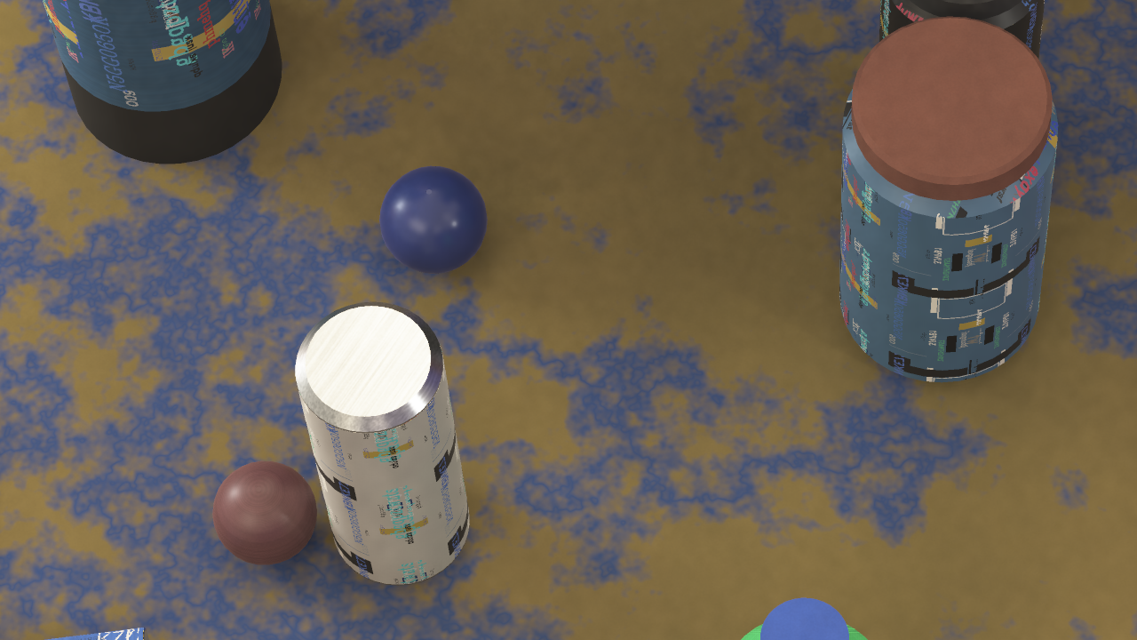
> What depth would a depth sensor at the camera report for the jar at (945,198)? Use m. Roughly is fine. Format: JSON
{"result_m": 1.4}
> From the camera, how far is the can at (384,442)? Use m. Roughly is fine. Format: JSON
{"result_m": 1.4}
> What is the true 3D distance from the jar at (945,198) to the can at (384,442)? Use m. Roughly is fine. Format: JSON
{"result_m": 0.2}
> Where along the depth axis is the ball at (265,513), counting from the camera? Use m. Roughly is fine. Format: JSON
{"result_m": 1.4}
